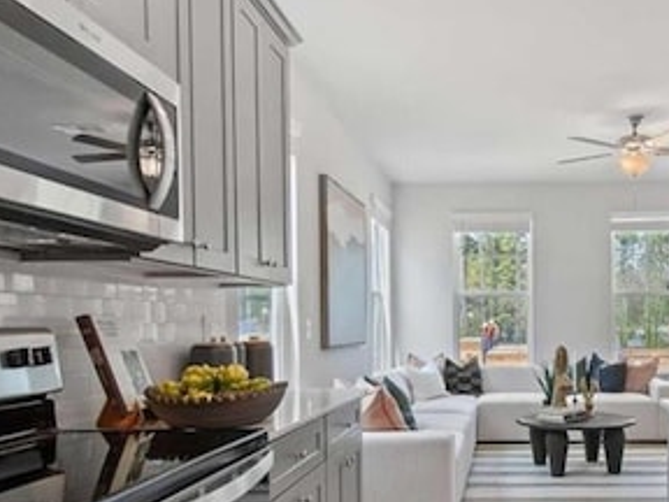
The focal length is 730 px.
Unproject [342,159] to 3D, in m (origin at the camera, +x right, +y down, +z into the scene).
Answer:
(0.10, -0.69, 5.82)

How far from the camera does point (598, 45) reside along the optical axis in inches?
156

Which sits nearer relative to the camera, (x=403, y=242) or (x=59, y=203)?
(x=59, y=203)

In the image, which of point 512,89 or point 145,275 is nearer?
point 145,275

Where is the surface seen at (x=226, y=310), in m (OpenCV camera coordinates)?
(-0.47, 0.28, 3.51)

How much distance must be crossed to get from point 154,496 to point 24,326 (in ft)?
2.94

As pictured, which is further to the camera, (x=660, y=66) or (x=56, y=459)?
(x=660, y=66)

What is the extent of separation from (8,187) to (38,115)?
19 centimetres

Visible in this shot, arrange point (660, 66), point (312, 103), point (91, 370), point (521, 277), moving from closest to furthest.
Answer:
point (91, 370), point (660, 66), point (312, 103), point (521, 277)

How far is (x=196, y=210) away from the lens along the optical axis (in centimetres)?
246

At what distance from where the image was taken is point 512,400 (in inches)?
265

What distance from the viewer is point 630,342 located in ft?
24.9

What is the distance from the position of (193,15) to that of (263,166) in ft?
2.29

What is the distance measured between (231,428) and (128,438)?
27 cm

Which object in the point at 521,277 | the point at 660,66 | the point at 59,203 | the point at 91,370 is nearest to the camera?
the point at 59,203

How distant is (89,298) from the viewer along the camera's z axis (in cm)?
249

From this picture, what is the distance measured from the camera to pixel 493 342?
7.91m

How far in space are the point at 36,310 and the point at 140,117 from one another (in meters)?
0.66

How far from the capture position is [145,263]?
240 centimetres

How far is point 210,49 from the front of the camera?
105 inches

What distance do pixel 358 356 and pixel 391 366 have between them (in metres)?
1.62

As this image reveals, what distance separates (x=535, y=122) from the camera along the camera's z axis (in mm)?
5567

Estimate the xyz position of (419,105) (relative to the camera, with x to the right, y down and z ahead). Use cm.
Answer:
(63, -102, 534)
